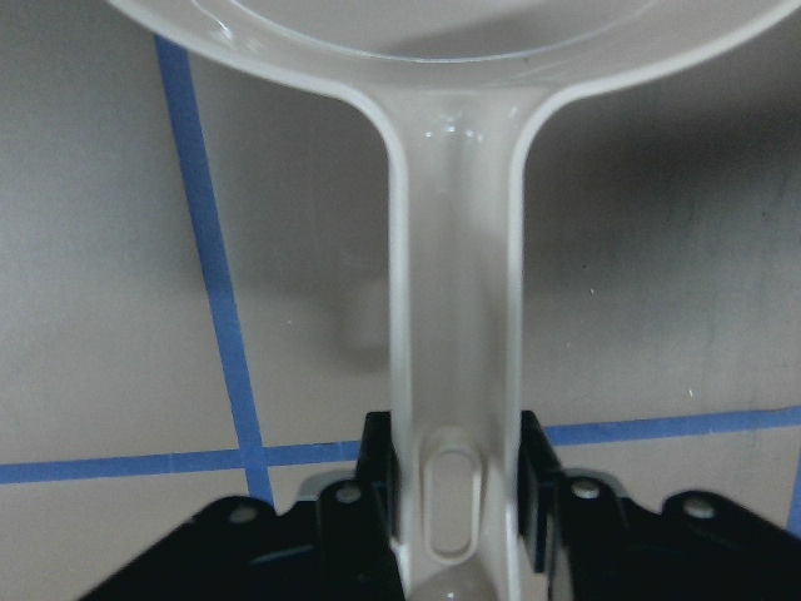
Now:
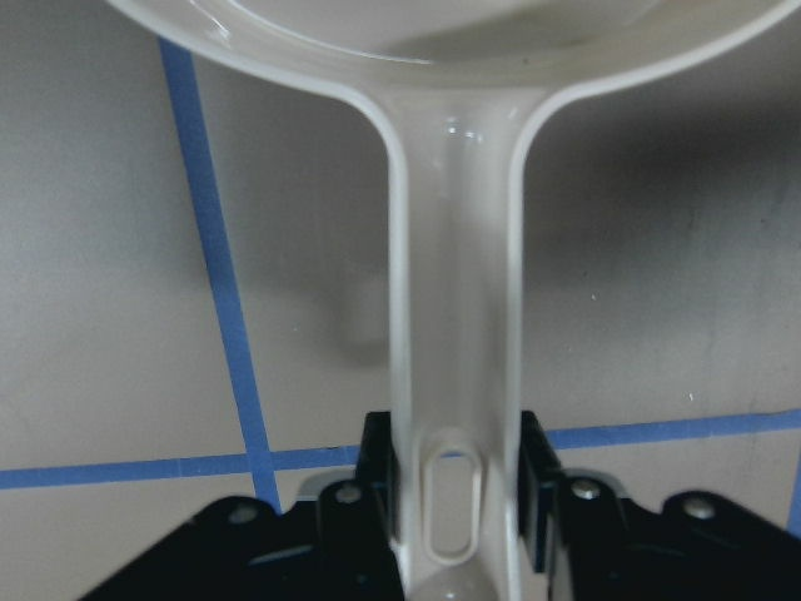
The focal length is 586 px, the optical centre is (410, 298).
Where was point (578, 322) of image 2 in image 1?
[577, 316]
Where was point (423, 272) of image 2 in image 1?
[420, 260]
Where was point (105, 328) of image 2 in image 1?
[96, 320]
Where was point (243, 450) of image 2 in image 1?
[235, 445]
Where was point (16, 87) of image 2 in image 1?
[7, 72]
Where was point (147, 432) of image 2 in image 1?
[138, 427]
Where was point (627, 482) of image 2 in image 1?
[627, 481]
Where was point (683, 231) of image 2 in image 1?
[683, 224]
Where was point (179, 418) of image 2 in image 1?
[171, 413]
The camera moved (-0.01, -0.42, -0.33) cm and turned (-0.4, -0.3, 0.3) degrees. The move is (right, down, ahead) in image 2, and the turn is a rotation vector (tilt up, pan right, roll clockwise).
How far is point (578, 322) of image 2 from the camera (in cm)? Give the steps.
Match in image 1: (577, 316)
Lens distortion: small
Corrected for the turn = (577, 316) rotated by (0.4, 0.3, -0.3) degrees = (580, 311)
Shift in y = 311 − 322 = -11 px
Pixels from centre = 311 − 298 = 13 px
Depth = (focal length × move down − pixels from centre × move ahead) / shift = (586 × (-0.42) − 13 × (-0.33)) / (-11) = (-246.12 − (-4.29)) / (-11) = -241.83 / (-11) = 22.0 cm
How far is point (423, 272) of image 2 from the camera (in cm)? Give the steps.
Match in image 1: (420, 260)
Lens distortion: small
Corrected for the turn = (420, 260) rotated by (0.4, 0.3, -0.3) degrees = (423, 256)
Shift in y = 256 − 272 = -16 px
Pixels from centre = 256 − 298 = -42 px
Depth = (focal length × move down − pixels from centre × move ahead) / shift = (586 × (-0.42) − (-42) × (-0.33)) / (-16) = (-246.12 − 13.86) / (-16) = -259.98 / (-16) = 16.2 cm
